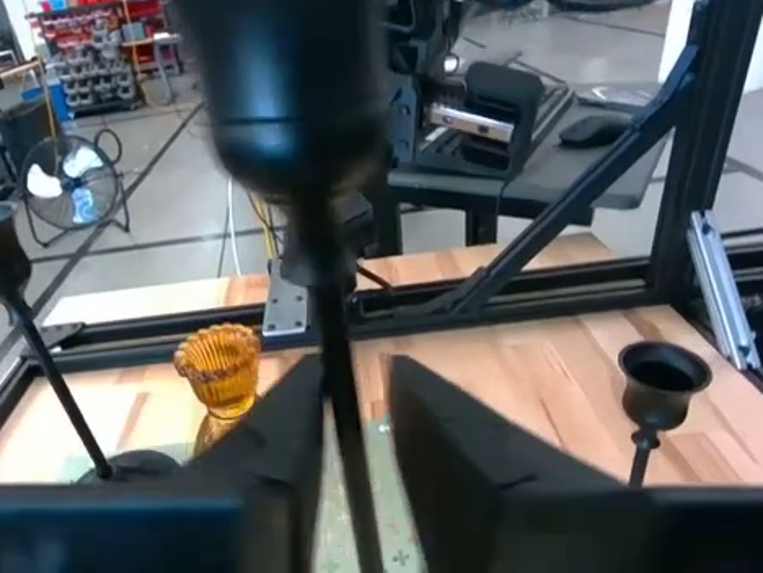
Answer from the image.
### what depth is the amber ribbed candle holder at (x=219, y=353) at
24 cm.

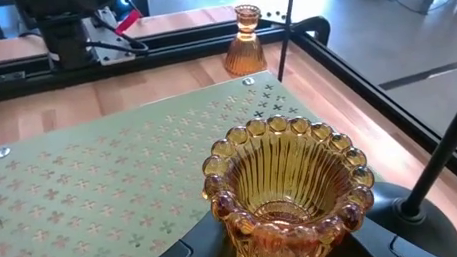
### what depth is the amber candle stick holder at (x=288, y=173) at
10 cm.

